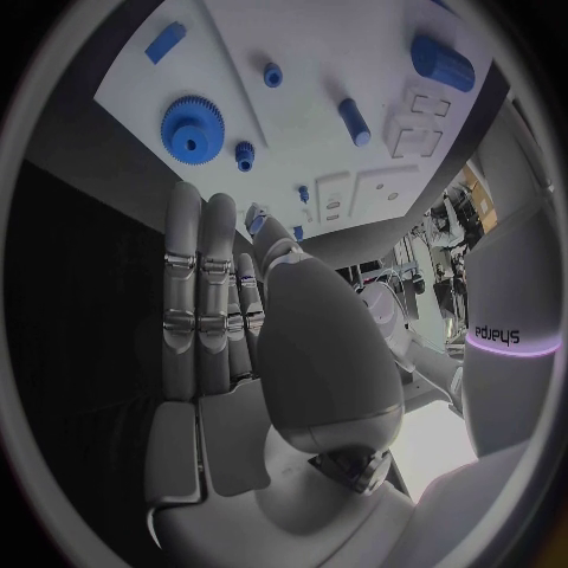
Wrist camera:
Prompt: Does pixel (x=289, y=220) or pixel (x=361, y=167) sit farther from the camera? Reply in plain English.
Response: The more distant is pixel (x=289, y=220).

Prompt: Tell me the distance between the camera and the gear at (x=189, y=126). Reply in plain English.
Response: 9.3 cm.

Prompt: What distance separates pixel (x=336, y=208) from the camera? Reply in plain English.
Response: Depth: 26.2 cm.

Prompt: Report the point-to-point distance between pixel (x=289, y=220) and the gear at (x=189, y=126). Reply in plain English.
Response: I get 22.2 cm.

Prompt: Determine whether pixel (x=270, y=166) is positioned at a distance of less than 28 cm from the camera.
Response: yep

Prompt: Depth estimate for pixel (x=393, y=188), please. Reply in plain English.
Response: Looks like 21.4 cm.

